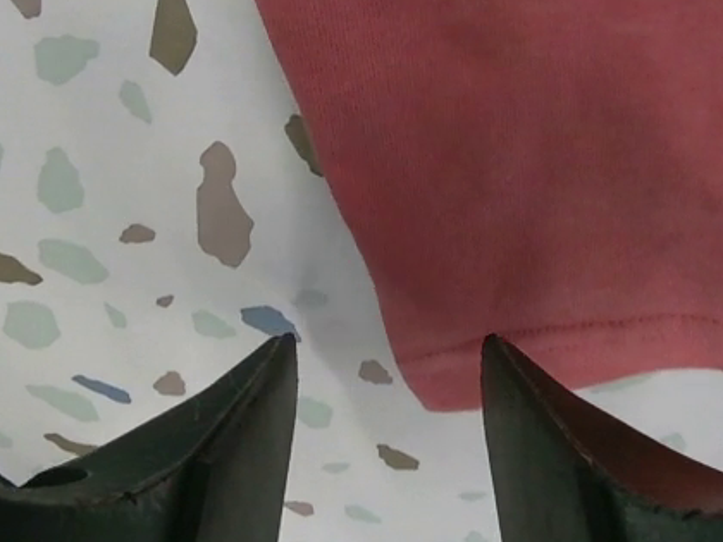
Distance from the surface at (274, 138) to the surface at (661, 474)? 3.5 inches
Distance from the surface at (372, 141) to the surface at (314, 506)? 5.4 inches
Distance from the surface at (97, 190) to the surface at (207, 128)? 1.2 inches
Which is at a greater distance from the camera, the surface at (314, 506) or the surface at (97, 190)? The surface at (314, 506)
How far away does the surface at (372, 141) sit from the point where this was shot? 4.9 inches
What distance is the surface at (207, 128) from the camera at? 5.1 inches
